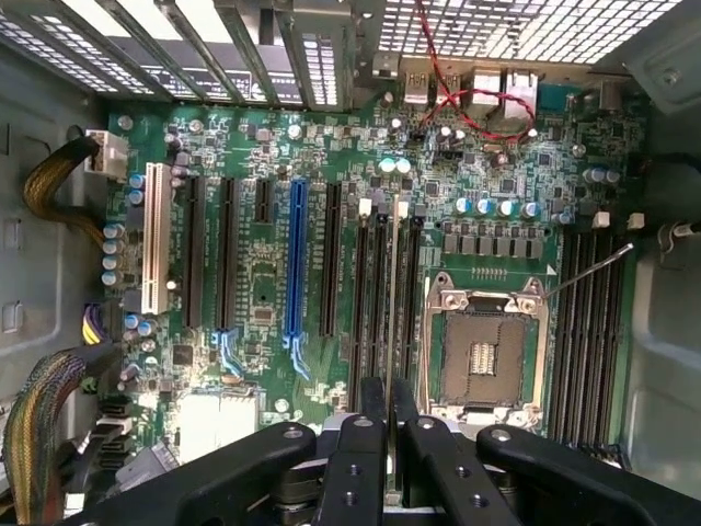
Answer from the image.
Find the distance between the blue socket and the camera. I need it in millimeters. If something is missing from the image, reply "not visible".
around 246 millimetres
Give a pixel on a white socket, and its distance along the optical axis in millimeters. If something is missing from the image, reply "not visible".
column 156, row 236, 237 millimetres
At which pixel can you see the CPU socket, and how far away, in millimeters? If something is missing from the image, reply "not visible".
column 482, row 351, 259 millimetres
